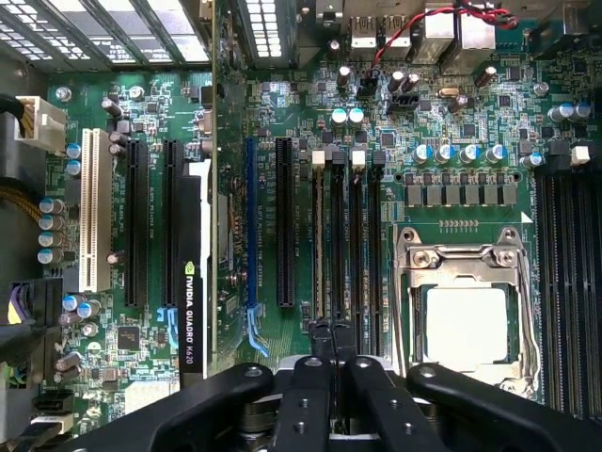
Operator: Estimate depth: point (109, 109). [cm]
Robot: Seen from the camera, point (109, 109) lies at a depth of 20.1 cm.
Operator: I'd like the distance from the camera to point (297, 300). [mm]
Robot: The distance between the lens and point (297, 300) is 204 mm.
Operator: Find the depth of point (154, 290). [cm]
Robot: From the viewpoint of this photo, point (154, 290) is 20.5 cm away.
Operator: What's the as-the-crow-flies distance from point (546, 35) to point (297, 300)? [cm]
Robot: Straight-line distance, point (546, 35) to point (297, 300): 19.8 cm.
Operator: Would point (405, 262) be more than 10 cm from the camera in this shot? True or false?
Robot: True
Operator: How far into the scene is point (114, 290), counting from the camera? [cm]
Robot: In camera coordinates, point (114, 290) has a depth of 20.5 cm.
